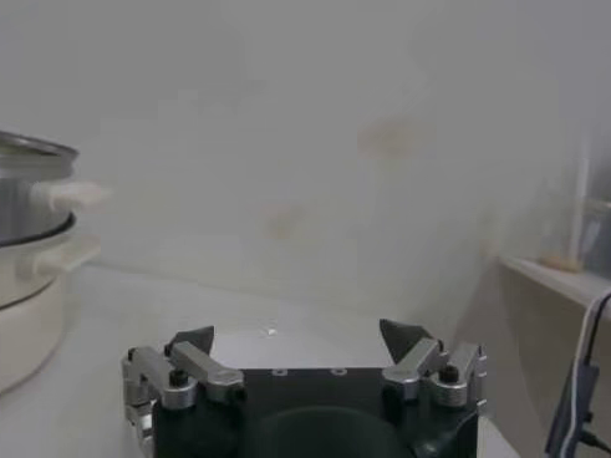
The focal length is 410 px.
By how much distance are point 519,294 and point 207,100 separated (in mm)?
666

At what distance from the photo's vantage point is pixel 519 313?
0.794m

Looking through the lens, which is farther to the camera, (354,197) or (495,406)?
(495,406)

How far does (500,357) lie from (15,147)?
87.5cm

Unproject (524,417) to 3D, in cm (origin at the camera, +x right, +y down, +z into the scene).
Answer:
(44.1, 38.1, 84.3)

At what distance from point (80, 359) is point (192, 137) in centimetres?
39.7

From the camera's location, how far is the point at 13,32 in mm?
641

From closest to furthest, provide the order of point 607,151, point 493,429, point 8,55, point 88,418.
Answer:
point 88,418, point 493,429, point 8,55, point 607,151

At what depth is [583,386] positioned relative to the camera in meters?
0.495

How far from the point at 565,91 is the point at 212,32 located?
60.5 centimetres

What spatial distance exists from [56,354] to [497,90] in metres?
0.761

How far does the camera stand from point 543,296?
794mm

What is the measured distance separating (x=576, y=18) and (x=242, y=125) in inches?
22.87

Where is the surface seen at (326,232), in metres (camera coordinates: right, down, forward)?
(0.036, 0.006, 0.738)

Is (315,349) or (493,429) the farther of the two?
(315,349)

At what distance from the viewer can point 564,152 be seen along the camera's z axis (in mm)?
748

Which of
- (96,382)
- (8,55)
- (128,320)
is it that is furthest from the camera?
(8,55)

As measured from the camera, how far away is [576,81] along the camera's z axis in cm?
72.6

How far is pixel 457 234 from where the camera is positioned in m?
0.759

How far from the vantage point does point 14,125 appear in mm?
661

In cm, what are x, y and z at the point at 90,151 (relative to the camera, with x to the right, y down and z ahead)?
(-37.0, -13.3, 68.1)

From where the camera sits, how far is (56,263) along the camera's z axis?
0.345 metres
